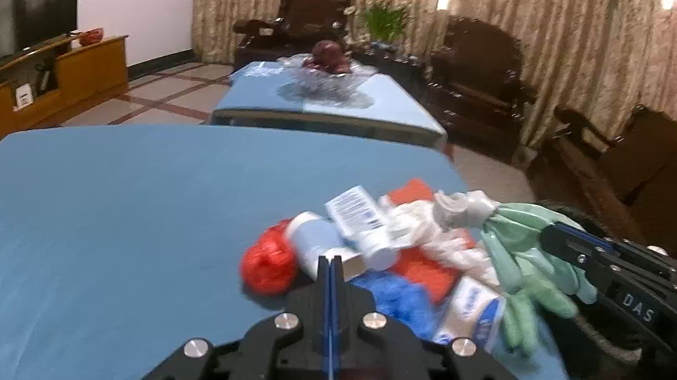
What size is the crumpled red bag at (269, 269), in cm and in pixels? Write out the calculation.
Actual size ≈ 5.9 cm
Edges: (263, 232), (274, 295)
Size in pixels = √((274 − 263)² + (295 − 232)²) = 64 px
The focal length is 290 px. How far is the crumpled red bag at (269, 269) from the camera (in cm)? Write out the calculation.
Distance = focal length × actual size ÷ size in pixels = 290 × 5.9 ÷ 64 = 26.7 cm
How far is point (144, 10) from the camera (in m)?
2.284
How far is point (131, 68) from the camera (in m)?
2.508
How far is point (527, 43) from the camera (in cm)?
193.8
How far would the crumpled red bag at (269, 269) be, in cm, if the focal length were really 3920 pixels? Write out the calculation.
Distance = focal length × actual size ÷ size in pixels = 3920 × 5.9 ÷ 64 = 361.4 cm
